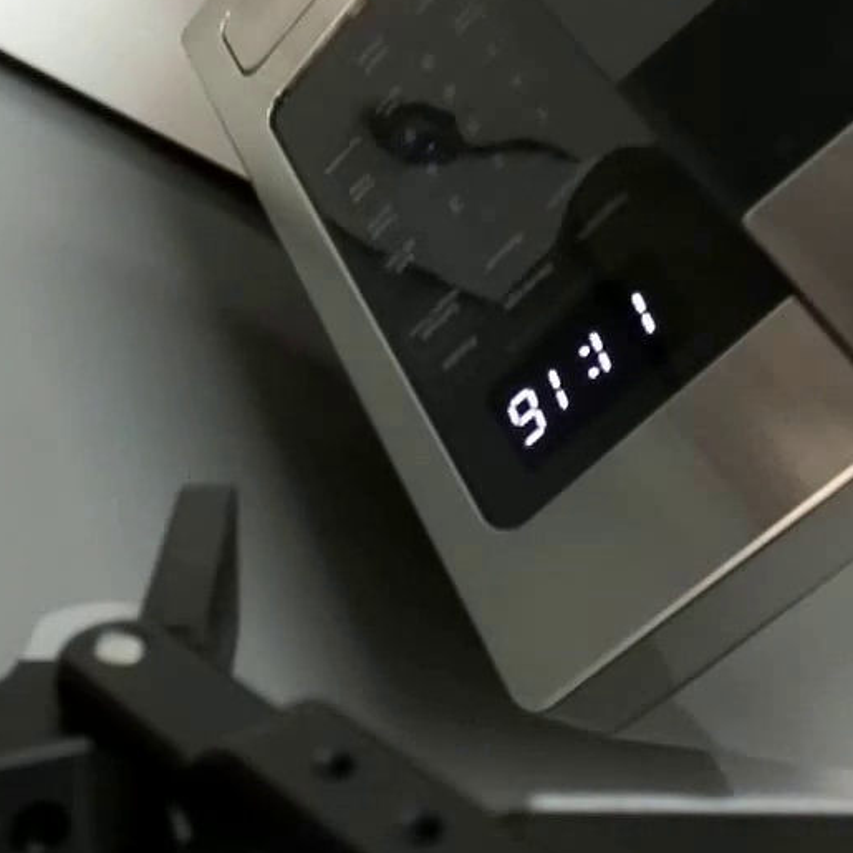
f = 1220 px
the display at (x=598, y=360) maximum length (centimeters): 4.5
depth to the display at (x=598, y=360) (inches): 10.9
